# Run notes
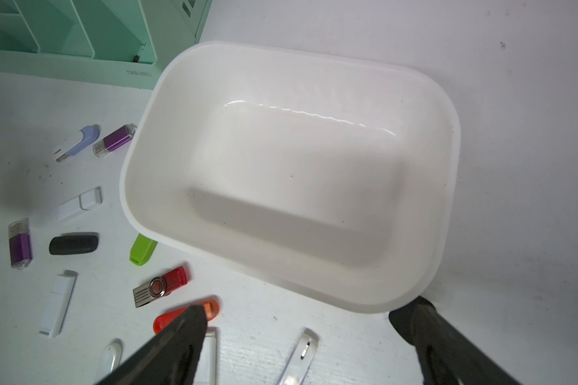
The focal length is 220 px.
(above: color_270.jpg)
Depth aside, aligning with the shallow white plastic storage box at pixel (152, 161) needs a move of one hundred thirty-eight millimetres left and twenty-four millimetres up.
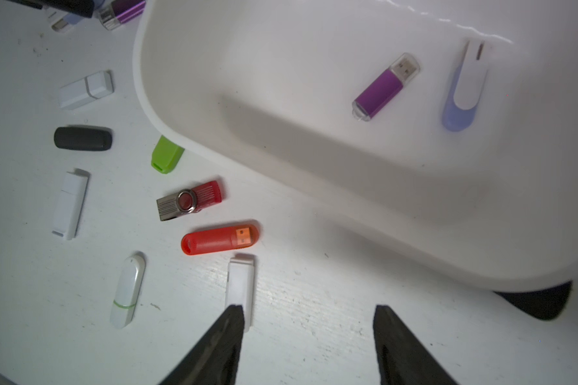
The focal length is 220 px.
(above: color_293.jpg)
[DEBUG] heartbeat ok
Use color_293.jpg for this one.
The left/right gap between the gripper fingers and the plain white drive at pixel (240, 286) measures forty-nine millimetres left.
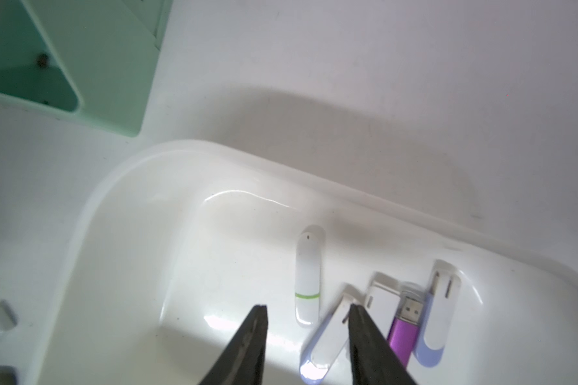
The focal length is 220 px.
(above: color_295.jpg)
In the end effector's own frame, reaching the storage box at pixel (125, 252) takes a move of ninety-nine millimetres left, six millimetres up and thirty-one millimetres forward.
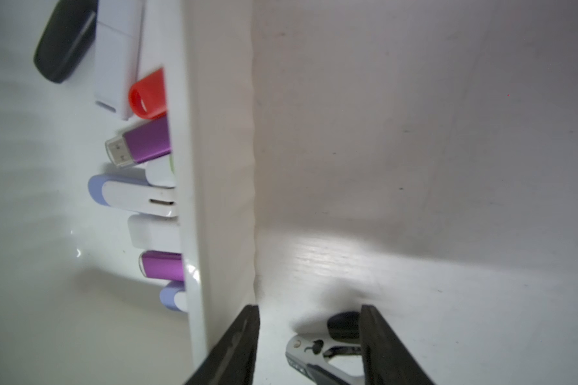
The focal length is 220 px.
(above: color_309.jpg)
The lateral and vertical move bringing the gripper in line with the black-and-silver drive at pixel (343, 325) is twenty-four millimetres right and thirty-five millimetres down.
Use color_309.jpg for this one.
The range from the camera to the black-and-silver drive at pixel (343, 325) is one hundred twenty-nine millimetres.
